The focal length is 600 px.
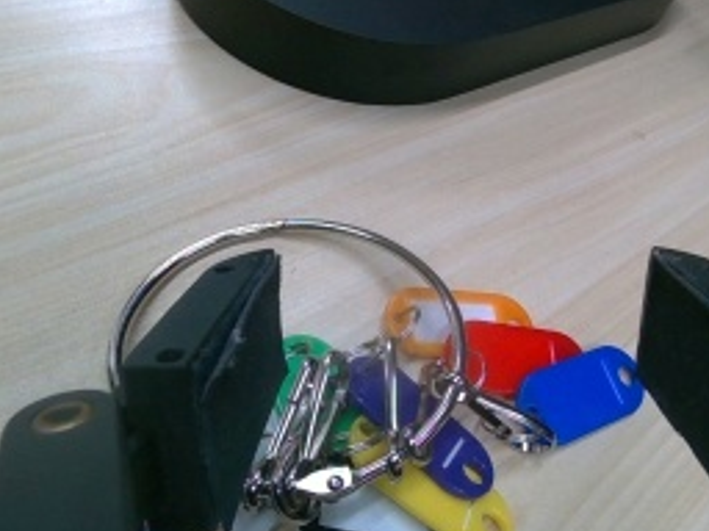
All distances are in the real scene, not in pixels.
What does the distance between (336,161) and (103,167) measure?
0.239ft

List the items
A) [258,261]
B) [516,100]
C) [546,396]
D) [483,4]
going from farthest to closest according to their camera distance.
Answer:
[483,4], [516,100], [546,396], [258,261]

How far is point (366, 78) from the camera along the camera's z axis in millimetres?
217

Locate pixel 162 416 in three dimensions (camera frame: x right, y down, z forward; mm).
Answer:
(-22, 17, 71)

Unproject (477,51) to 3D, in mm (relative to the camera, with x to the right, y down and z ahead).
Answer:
(47, -82, 223)

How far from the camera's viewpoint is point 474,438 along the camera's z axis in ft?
0.525

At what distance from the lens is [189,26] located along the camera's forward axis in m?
0.229

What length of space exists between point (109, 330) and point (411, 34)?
0.176m

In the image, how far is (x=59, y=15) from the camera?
0.711 ft

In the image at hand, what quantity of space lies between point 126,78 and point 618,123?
0.662 ft

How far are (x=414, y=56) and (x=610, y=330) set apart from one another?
0.117m

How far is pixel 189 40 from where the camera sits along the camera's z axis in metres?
0.225

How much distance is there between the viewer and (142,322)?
0.534 feet

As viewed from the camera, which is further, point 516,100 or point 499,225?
point 516,100

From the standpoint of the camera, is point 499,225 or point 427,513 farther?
point 499,225

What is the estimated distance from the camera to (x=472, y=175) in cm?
22.0

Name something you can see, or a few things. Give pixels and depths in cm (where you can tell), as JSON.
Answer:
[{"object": "tags", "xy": [519, 358], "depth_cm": 17.5}, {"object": "big metal ring", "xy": [289, 233]}]

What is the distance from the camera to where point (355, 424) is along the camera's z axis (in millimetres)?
151
